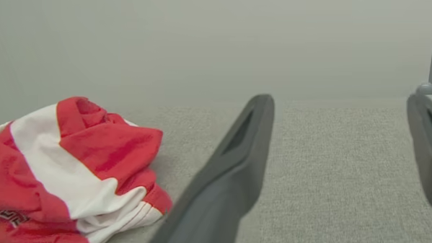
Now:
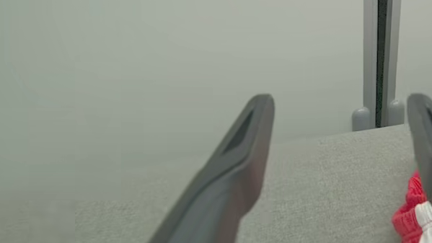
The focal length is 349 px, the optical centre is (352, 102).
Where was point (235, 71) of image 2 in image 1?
[314, 35]
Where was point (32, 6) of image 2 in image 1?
out of view
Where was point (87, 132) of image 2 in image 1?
[181, 76]
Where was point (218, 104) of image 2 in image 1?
[294, 64]
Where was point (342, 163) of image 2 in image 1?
hidden
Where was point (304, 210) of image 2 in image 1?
[383, 145]
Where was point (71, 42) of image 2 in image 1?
out of view
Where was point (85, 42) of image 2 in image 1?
out of view
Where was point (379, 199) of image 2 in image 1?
out of view
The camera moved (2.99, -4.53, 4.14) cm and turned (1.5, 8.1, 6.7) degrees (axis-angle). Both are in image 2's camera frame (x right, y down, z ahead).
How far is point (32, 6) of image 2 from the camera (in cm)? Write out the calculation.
Same point in image 1: out of view, so can't triangulate
Depth by eye: about 54.6 cm
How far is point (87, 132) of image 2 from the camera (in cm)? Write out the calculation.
Same point in image 1: (181, 76)
Lens distortion: too large to triangulate
Depth by eye: about 64.8 cm
